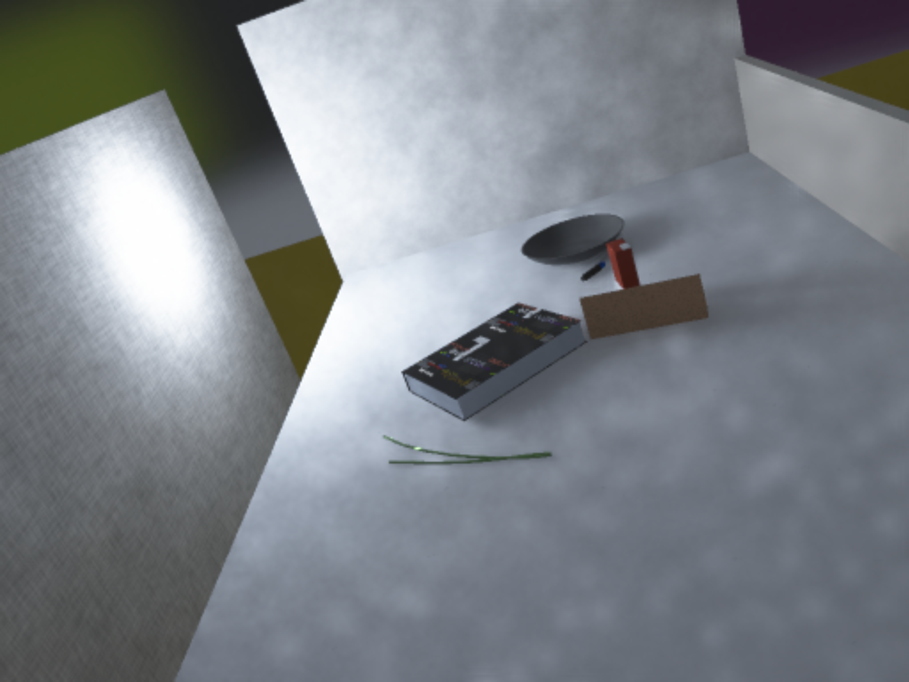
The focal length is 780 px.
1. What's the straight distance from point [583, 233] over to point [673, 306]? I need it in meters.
0.407
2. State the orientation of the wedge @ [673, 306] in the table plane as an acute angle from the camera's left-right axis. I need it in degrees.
13
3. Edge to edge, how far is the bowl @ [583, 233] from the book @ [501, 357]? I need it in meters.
0.147
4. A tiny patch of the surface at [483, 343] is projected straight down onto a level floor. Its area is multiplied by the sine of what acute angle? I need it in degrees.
90
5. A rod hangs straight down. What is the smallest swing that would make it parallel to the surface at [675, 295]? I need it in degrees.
0
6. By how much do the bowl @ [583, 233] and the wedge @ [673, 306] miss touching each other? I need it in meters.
0.195
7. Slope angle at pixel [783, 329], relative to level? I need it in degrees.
0
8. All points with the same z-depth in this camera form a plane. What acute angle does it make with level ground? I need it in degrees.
66
